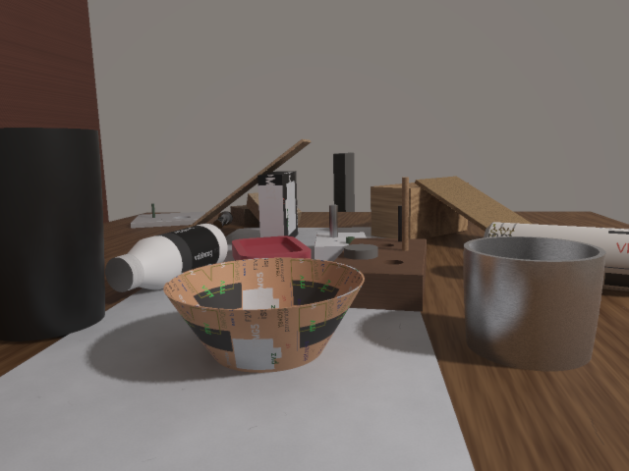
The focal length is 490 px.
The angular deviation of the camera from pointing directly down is 80°.
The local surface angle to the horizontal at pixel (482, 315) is 87°.
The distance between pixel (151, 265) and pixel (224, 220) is 39.1 centimetres.
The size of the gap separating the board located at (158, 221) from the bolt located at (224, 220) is 3.2 centimetres.
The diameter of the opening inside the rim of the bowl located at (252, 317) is 11.9 centimetres.
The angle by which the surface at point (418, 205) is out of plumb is 0°.
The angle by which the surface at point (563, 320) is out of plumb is 3°.
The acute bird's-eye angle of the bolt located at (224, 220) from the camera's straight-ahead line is 1°.
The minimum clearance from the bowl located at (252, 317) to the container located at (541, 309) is 6.3 centimetres.
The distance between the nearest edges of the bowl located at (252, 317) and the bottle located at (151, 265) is 9.8 centimetres.
